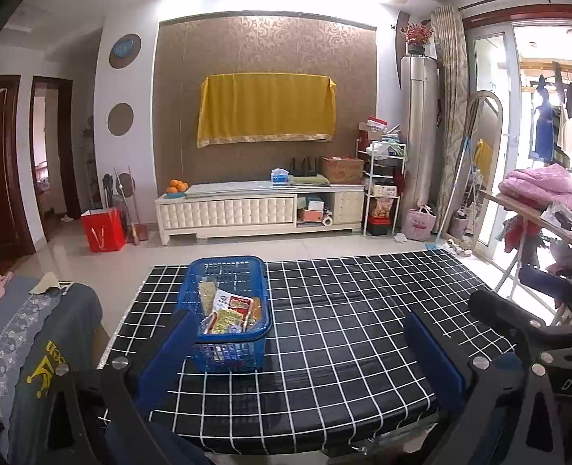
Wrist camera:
Is the point at <425, 293> at a shallower depth than the point at <242, 399>? Yes or no?
Answer:
no
Give an estimate of the distance between the point at <501, 267> and the point at <425, 293>. Reply in plain English.
Answer:
I get 1.622 meters.
Compute the depth of the point at <501, 267> in camera coordinates. Reply in plain English.
Answer:
Approximately 1.442 meters.
Checking: how far is the point at <478, 299> from my camera right now? Reply in plain English.
Answer:
Somewhere near 0.102 meters.
Roughly how far is the point at <205, 427> from the point at <242, 399> in the actual scene? Reply in plain English.
Answer:
0.090 meters or so.
From the camera's point of view, which is nearer: the point at <205, 427> or the point at <245, 35>? Reply in plain English.
Answer:
Pretty sure it's the point at <205, 427>.
